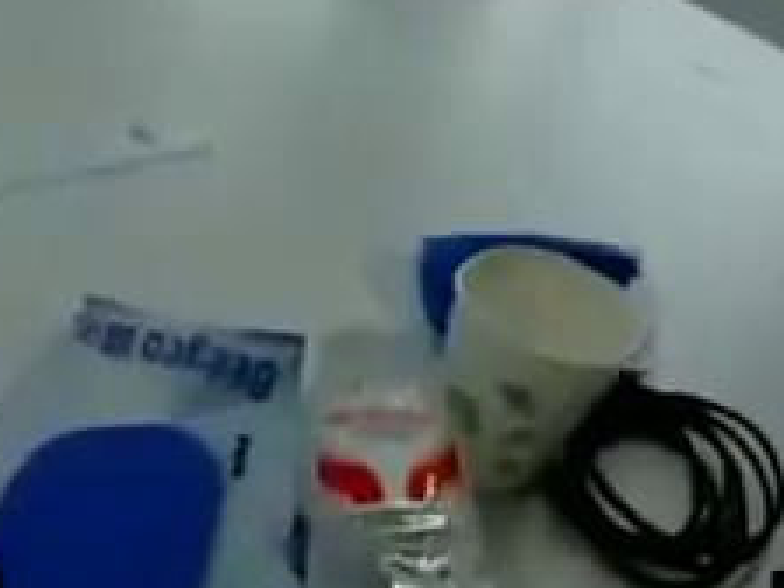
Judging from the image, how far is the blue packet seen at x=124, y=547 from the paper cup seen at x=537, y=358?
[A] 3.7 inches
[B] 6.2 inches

B

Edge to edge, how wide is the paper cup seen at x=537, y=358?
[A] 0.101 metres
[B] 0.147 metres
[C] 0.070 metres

C

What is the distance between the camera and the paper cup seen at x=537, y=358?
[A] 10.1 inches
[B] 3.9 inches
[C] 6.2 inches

A

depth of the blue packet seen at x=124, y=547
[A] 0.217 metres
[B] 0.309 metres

A

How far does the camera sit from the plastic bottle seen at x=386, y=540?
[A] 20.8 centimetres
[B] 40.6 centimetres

A

